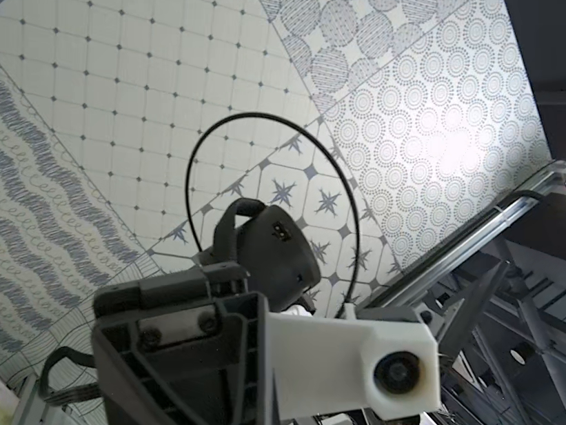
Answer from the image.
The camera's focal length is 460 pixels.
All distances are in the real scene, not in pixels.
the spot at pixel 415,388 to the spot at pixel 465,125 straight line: 713 mm
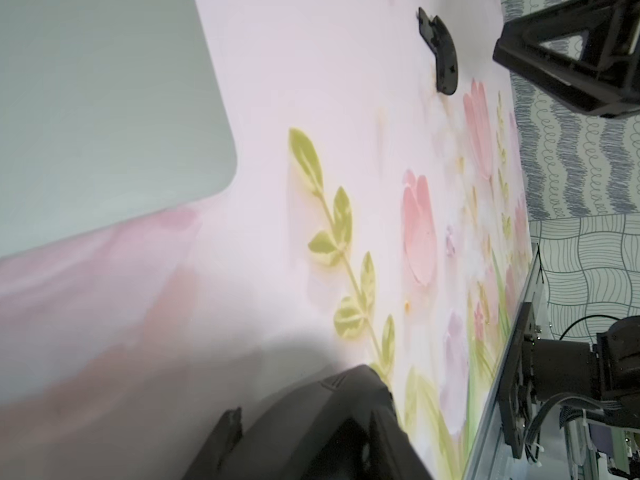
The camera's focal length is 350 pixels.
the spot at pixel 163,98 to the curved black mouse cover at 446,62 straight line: 249 mm
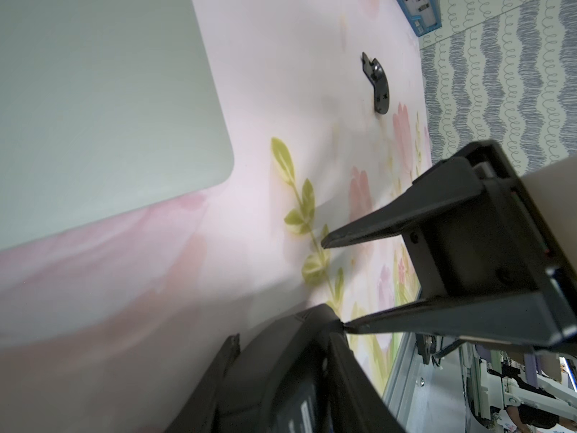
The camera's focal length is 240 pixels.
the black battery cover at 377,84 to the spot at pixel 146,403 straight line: 298 mm
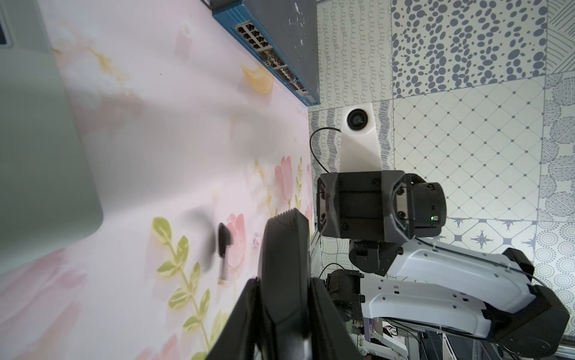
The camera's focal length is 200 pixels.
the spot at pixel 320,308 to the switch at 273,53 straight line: 351 mm
